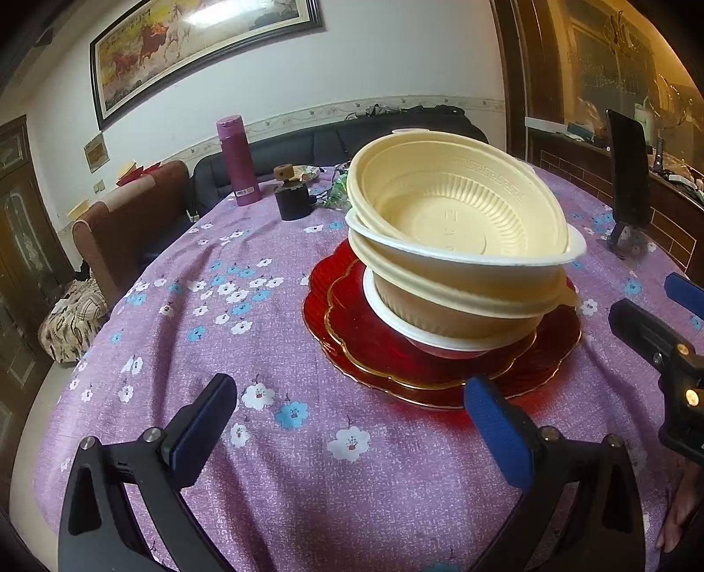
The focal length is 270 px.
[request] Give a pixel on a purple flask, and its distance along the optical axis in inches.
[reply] (238, 161), 20.3 inches
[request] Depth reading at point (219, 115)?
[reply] Along the camera's viewing axis, point (219, 115) is 53.1 inches out.
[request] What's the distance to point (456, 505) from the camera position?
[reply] In camera coordinates, point (456, 505) has a depth of 4.0 inches.
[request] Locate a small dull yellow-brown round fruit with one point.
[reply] The camera can't see the small dull yellow-brown round fruit from here.
